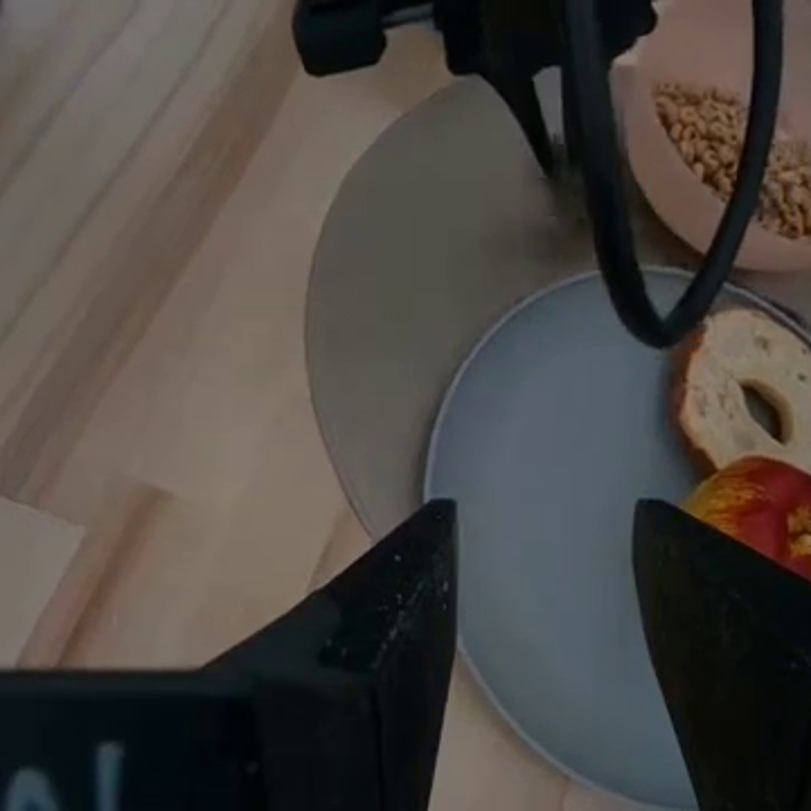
- Which way sideways should the tan bagel at <742, 352> move so that it sits halfway across the photo horizontally?
- left
- For the gripper to line itself up with the red apple at <762, 498>, does it need to move left or right?
- right
- OK, so which way does the plate at <557, 449> need to be slid to line up with the gripper, left or right in this view?
- left
- With respect to the image's vertical axis, is the red apple at <762, 498> displaced down or up from the tan bagel at <742, 352>?
- down
